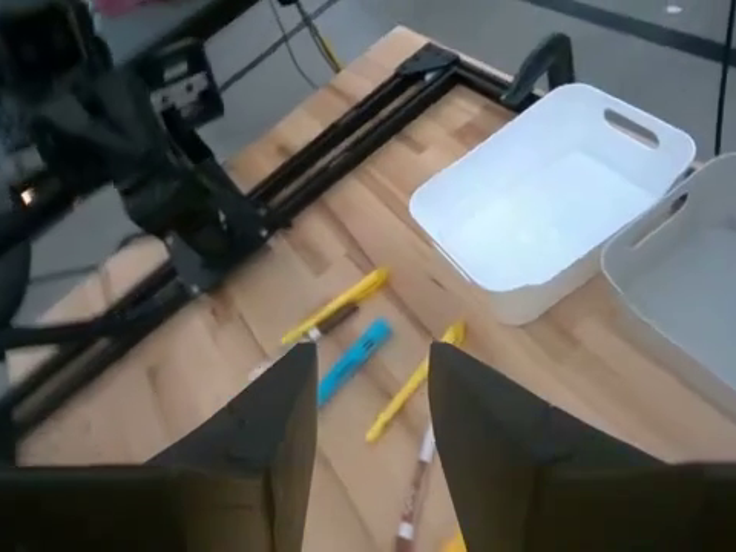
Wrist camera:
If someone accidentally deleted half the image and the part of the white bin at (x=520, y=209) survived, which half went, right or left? Left.
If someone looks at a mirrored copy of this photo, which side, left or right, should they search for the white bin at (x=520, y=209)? Left.
